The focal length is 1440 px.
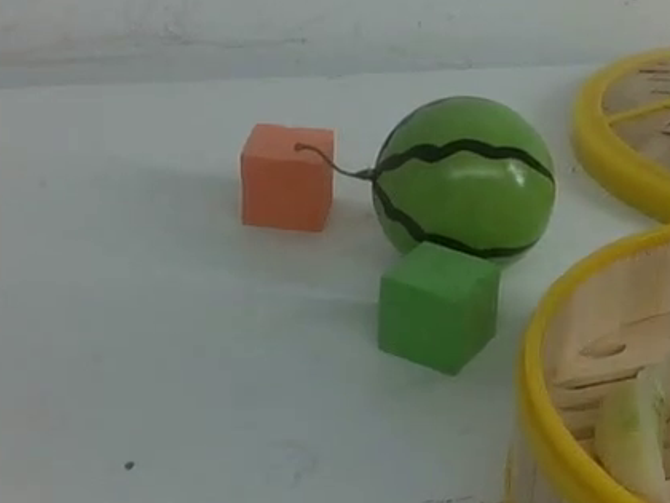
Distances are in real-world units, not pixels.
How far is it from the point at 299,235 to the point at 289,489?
0.18 m

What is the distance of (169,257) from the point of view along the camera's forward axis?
2.040 feet

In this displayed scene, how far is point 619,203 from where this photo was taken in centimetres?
67.6

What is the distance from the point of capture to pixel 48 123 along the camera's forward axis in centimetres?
73.6

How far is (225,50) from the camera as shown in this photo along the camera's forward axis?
0.80m

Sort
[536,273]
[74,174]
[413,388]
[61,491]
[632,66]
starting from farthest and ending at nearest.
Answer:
[632,66]
[74,174]
[536,273]
[413,388]
[61,491]

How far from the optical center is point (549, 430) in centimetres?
41.5

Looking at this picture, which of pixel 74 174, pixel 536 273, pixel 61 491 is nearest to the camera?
pixel 61 491

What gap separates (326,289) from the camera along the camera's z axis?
0.60 m

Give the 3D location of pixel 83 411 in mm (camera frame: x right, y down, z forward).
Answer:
(-89, 57, 525)

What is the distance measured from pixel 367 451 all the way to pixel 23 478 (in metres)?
0.12

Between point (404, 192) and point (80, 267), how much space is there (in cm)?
14.3

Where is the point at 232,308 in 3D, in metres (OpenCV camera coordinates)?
(-0.041, 0.023, 0.587)

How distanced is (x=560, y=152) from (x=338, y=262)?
162 mm

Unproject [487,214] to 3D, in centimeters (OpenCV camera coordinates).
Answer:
(6.0, -1.5, 56.7)

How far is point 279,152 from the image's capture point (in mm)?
629

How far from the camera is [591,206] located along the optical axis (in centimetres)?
67.3

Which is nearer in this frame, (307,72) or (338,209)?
(338,209)

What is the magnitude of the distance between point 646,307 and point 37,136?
0.33 metres

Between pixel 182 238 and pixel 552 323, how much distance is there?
0.713 feet

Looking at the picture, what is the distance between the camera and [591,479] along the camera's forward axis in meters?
0.39

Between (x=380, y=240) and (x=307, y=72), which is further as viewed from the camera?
(x=307, y=72)

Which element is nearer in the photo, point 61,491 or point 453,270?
point 61,491
